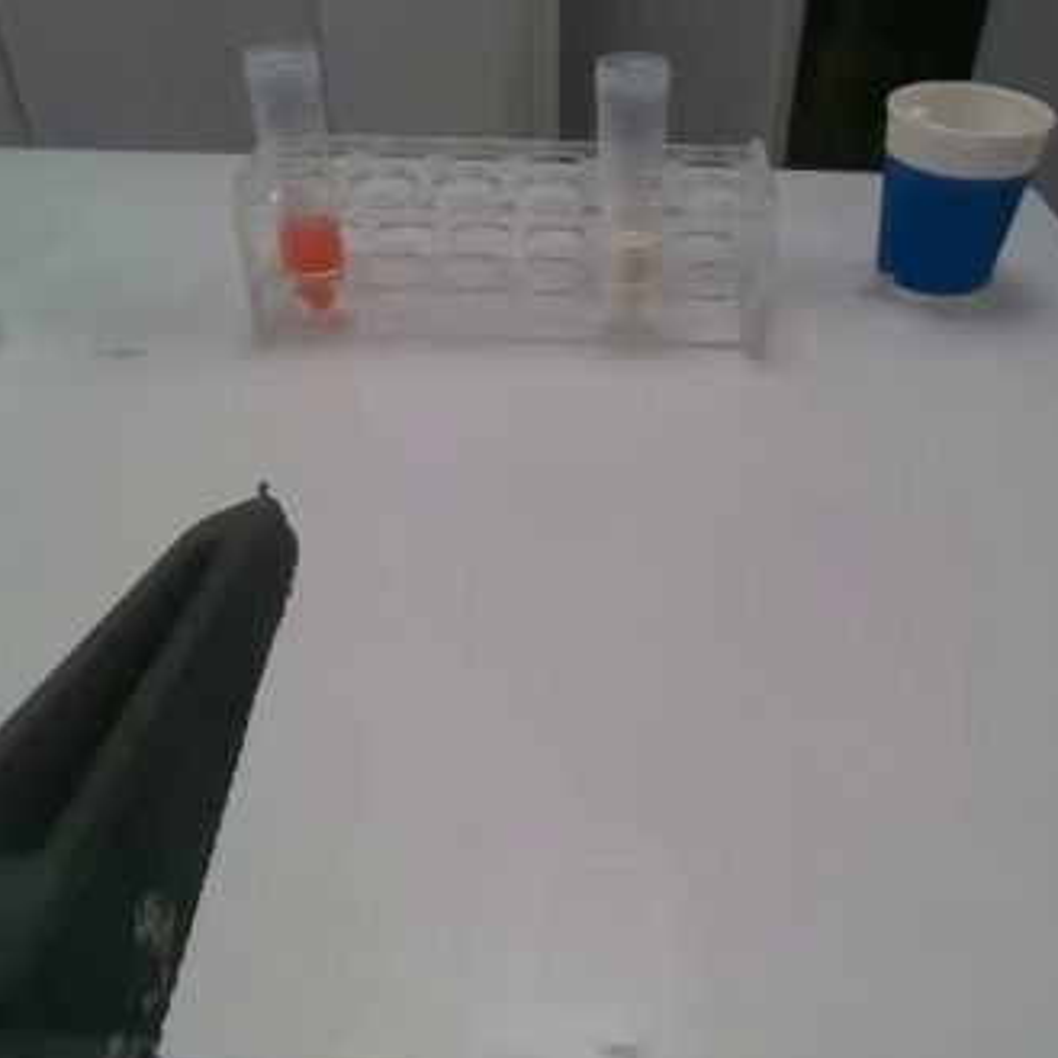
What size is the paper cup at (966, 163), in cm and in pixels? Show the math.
Actual size ≈ 10.0 cm
Edges: (958, 293), (972, 84)
Apparent size = √((972 − 958)² + (293 − 84)²) = 209 px
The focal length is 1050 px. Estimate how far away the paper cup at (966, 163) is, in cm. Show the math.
Depth = focal length × actual size ÷ apparent size = 1050 × 10.0 ÷ 209 = 50.2 cm
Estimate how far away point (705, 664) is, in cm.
33.6
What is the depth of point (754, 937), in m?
0.265
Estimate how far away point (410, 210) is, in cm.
45.7
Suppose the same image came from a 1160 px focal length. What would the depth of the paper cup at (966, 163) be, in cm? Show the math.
Depth = focal length × actual size ÷ apparent size = 1160 × 10.0 ÷ 209 = 55.5 cm
